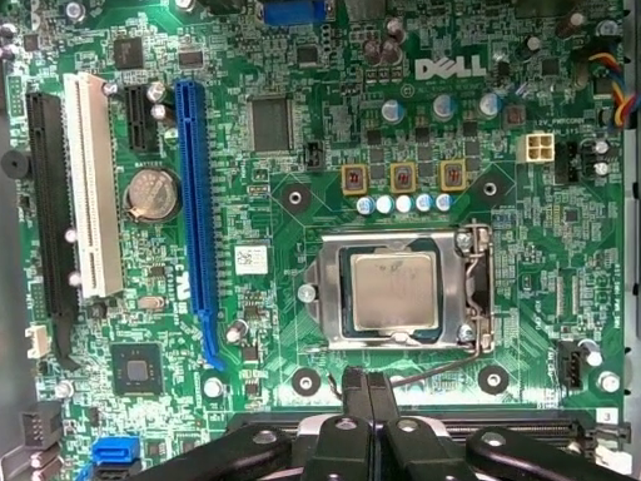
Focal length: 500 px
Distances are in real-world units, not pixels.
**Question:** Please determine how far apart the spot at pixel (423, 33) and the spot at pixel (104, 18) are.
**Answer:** 12.8 cm

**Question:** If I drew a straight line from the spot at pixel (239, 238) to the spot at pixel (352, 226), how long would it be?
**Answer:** 4.6 cm

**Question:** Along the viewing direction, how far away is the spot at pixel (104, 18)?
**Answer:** 20.2 cm

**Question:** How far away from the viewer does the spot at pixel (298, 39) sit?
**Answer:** 19.2 cm

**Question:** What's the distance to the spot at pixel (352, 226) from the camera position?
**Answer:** 19.5 cm

